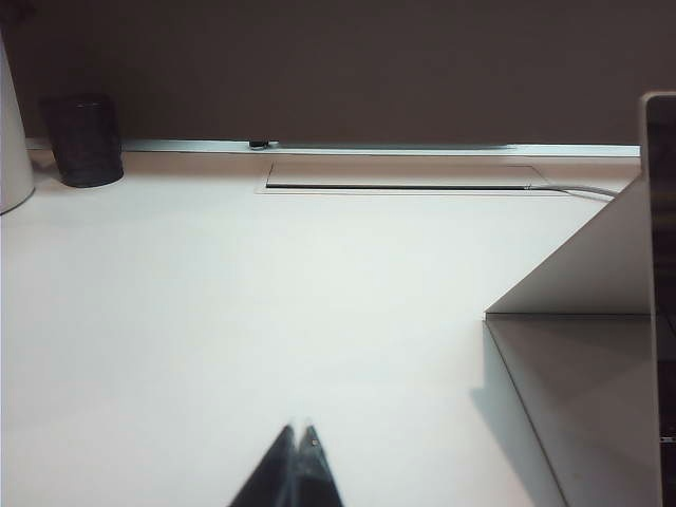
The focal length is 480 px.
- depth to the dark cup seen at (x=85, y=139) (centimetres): 53.4
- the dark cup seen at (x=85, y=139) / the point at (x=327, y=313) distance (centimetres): 36.8
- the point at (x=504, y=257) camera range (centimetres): 44.2
